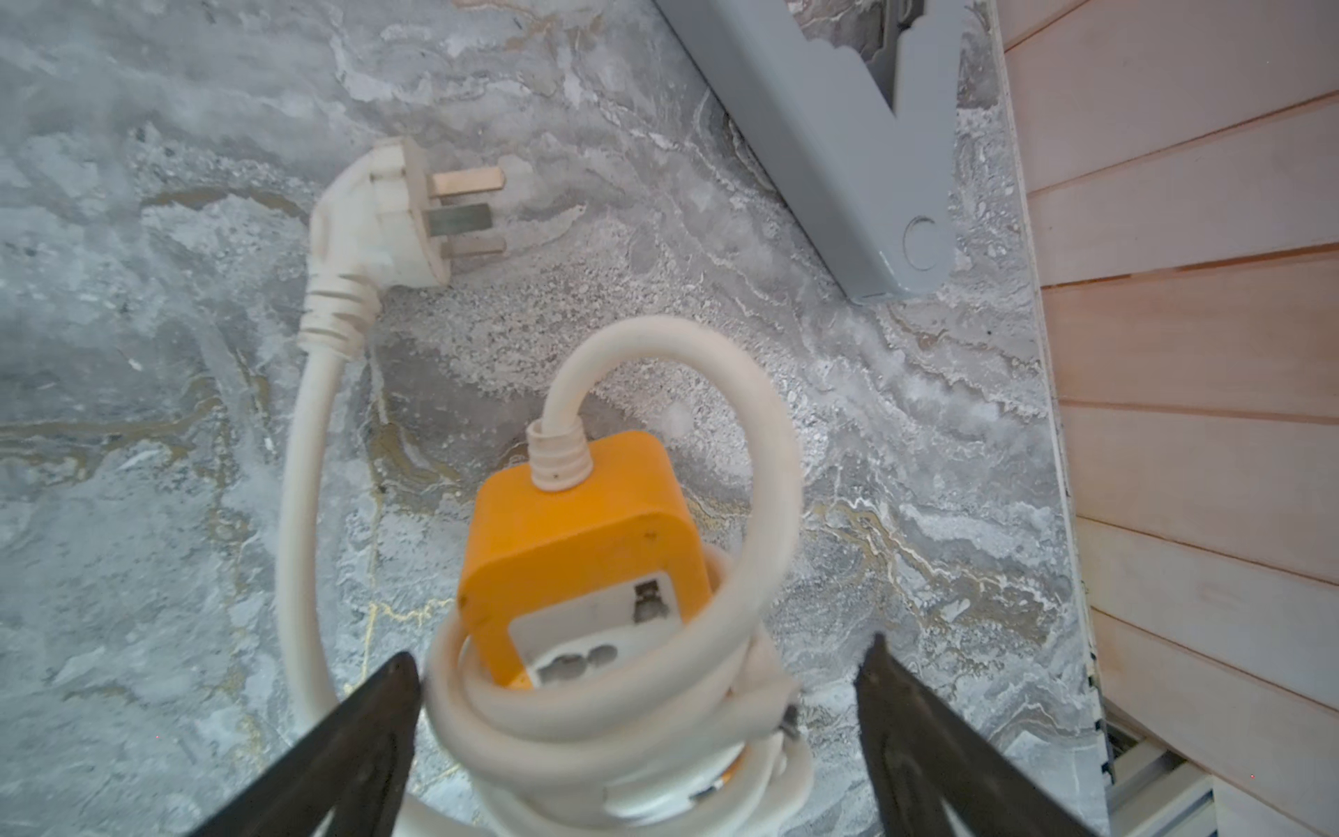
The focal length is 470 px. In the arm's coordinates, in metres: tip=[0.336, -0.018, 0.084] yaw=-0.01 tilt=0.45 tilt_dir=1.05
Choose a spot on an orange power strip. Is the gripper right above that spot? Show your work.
Orange power strip: pixel (580, 536)
Going straight down, the gripper lands at: (598, 549)
Gap right in the image ~ -0.013 m
Gap up in the image ~ 0.029 m
Image right, in the arm's axes = (cos(yaw), sin(yaw)) = (cos(-0.01), sin(-0.01)) = (1.000, -0.010)
Image up, in the arm's axes = (-sin(yaw), cos(yaw)) = (0.010, 1.000)
Move = gap right * image right + gap up * image up = -0.013 * (1.000, -0.010) + 0.029 * (0.010, 1.000) = (-0.013, 0.029) m
Goal = tip + move = (0.336, -0.018) + (-0.013, 0.029) = (0.323, 0.011) m
Length of the move = sqrt((-0.013)**2 + 0.029**2) = 0.032 m
Lined up (within 0.02 m)? 0.032 >= 0.02, so no
